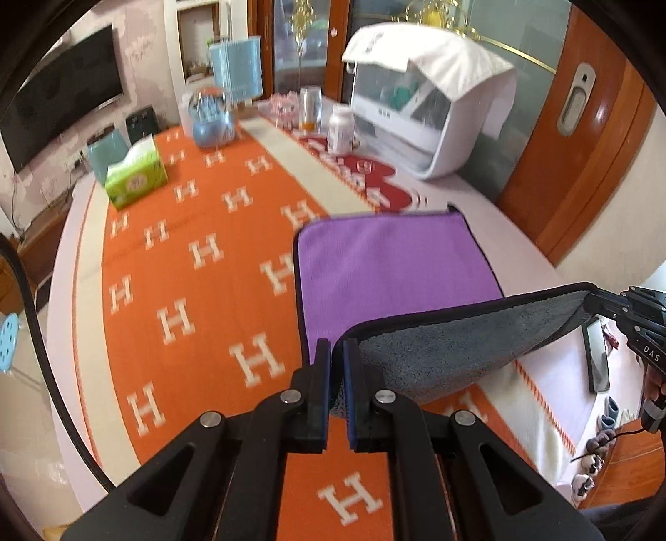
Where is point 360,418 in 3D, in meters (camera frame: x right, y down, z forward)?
(0.009, 0.041, 0.069)

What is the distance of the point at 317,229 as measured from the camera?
1.149ft

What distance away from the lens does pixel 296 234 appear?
346 millimetres

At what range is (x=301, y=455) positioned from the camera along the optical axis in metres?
0.201

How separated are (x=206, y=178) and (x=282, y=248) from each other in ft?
0.823

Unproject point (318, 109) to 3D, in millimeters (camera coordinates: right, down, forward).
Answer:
(-30, -402, 497)

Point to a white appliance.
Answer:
[433,112]

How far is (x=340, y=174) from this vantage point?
17.41 inches

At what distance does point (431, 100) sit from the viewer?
0.323m

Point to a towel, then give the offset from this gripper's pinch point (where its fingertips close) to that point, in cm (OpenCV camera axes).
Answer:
(391, 266), offset (7.6, -5.5, 19.0)

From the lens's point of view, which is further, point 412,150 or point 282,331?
point 412,150

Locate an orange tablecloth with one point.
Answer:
[187, 266]

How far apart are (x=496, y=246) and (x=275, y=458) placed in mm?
454

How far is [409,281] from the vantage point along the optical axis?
0.311 metres

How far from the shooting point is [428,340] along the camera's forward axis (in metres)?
0.139

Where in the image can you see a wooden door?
[582,137]

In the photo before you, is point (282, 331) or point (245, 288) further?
point (245, 288)

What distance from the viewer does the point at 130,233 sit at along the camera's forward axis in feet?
1.118

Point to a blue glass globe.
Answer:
(210,120)

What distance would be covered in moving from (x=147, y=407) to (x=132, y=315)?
12.6 centimetres

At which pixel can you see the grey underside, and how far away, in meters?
(449, 337), 0.143 meters

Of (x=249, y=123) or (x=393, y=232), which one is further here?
(x=249, y=123)

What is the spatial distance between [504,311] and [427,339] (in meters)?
0.076
